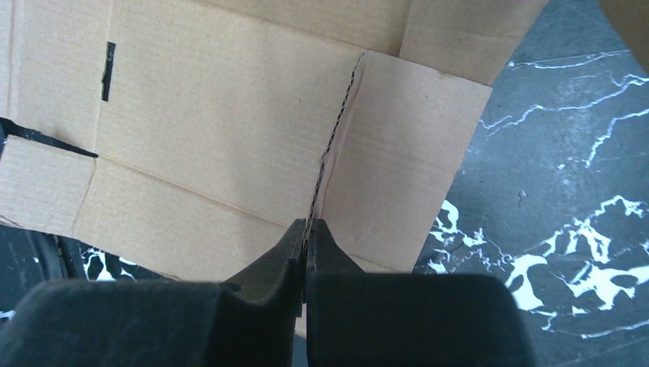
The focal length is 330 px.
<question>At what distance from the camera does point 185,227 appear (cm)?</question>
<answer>around 17.5 centimetres</answer>
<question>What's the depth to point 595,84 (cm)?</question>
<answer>around 13.0 centimetres</answer>
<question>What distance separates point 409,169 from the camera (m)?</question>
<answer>around 0.147 metres</answer>
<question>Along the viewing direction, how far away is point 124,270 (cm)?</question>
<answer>around 19.4 centimetres</answer>
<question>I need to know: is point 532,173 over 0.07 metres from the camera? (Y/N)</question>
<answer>Y</answer>
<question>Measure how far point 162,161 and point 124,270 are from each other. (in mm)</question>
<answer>around 76 millimetres</answer>
